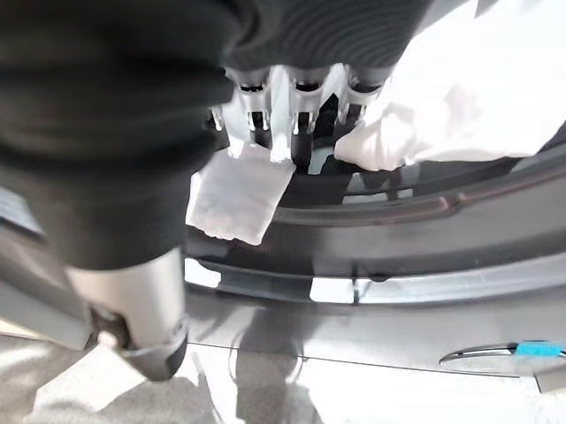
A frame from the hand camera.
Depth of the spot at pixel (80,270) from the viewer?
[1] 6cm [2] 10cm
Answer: [1] 6cm
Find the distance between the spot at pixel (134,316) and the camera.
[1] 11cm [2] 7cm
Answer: [2] 7cm
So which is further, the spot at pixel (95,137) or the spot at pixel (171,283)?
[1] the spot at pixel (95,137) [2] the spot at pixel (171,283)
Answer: [2] the spot at pixel (171,283)
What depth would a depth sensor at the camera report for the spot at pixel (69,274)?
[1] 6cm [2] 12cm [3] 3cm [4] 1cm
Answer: [1] 6cm
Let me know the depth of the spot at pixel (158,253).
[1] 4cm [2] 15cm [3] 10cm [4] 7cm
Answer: [4] 7cm
